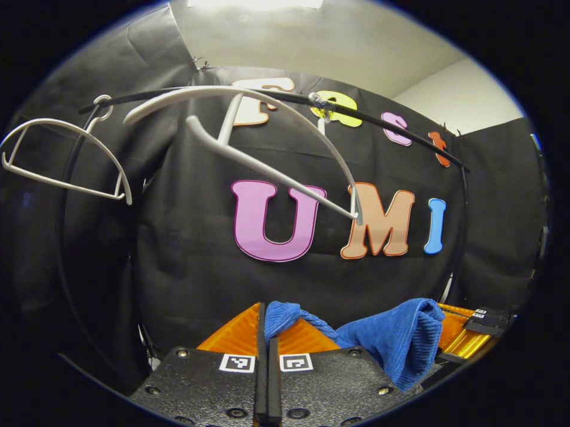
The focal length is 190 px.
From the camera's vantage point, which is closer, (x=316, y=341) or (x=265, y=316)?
(x=316, y=341)

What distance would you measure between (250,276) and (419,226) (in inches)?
27.81

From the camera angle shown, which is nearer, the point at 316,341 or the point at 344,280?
the point at 316,341

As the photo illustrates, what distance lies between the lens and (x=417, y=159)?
698 mm

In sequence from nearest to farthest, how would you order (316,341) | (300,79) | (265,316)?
(316,341) → (265,316) → (300,79)

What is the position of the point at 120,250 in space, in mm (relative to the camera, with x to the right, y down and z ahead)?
(-504, 130, 411)

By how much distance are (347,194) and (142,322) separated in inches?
36.90

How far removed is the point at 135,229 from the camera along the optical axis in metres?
0.482

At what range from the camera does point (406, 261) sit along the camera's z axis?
0.634 meters

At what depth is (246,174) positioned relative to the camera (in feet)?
1.939

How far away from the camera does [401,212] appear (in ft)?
2.075

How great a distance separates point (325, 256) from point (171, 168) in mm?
622

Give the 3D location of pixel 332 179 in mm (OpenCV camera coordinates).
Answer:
(163, -129, 619)

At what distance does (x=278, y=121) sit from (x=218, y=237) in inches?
19.78

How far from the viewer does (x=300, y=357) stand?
6.1 cm

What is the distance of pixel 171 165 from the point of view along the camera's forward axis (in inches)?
21.53

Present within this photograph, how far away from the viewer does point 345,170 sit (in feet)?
0.918

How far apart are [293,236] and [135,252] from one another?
544 mm

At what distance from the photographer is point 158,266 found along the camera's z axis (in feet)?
1.645

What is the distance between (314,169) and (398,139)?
1.600 feet

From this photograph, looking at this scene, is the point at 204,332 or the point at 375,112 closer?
the point at 204,332

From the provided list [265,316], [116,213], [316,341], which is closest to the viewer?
[316,341]

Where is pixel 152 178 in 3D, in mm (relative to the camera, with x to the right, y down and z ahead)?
(-445, -140, 516)
